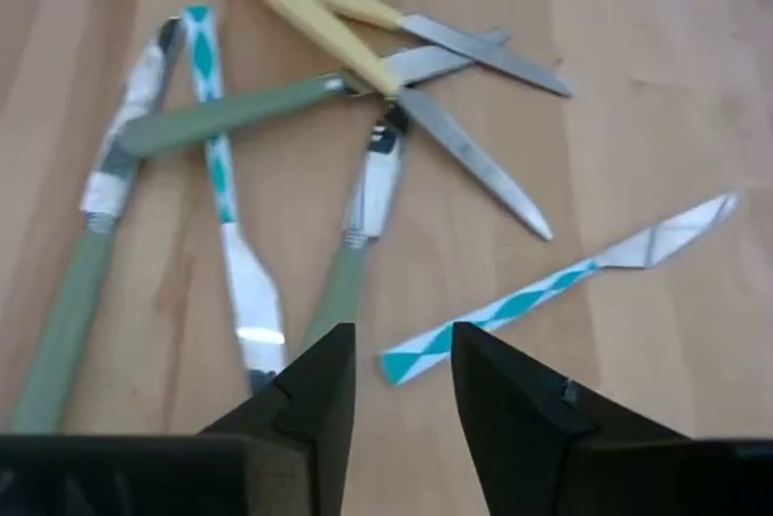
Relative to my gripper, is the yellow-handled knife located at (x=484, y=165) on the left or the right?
That's right.
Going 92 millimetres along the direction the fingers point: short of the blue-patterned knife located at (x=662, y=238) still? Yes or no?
yes
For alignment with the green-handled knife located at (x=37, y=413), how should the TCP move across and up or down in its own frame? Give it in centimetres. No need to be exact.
It's 13 centimetres left and 5 centimetres down in the gripper's frame.
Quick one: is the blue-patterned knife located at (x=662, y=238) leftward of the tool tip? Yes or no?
no
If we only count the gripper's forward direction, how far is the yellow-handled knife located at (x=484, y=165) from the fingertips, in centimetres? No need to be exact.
14 centimetres in the pointing direction.
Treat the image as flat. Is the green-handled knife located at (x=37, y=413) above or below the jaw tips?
The green-handled knife located at (x=37, y=413) appears below the jaw tips in the image.
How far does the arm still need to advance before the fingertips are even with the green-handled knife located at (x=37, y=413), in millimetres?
40 millimetres forward.
